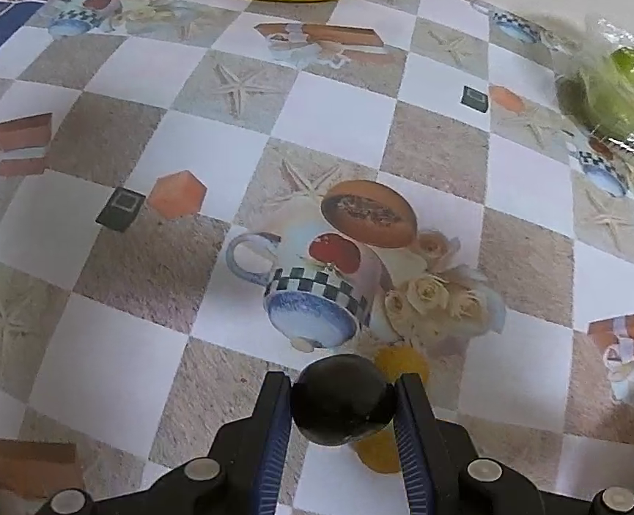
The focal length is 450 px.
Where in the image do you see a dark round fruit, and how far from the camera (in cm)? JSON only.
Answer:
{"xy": [344, 404], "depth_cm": 10.5}

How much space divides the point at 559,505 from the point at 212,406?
15.6 centimetres

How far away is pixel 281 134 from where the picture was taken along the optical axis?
25.8cm

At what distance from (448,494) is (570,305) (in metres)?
0.211

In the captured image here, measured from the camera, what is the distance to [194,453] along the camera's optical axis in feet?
0.587

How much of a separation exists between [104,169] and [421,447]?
8.88 inches

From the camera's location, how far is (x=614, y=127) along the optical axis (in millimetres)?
287

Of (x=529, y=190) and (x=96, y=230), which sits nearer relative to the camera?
(x=96, y=230)

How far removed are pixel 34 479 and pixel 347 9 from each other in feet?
1.256

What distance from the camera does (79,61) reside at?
0.879 feet

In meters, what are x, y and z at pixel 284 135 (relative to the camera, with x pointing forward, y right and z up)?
(0.258, -0.019, 0.072)

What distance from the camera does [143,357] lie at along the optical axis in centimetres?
19.4

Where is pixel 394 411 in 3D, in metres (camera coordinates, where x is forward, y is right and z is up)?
(0.111, 0.020, -0.040)

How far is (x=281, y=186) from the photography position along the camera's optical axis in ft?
0.796

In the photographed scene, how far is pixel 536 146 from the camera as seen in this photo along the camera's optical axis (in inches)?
11.24

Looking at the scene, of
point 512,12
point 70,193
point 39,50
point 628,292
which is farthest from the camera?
point 512,12

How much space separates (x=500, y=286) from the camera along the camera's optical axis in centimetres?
23.5

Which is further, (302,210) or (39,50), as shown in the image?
(39,50)
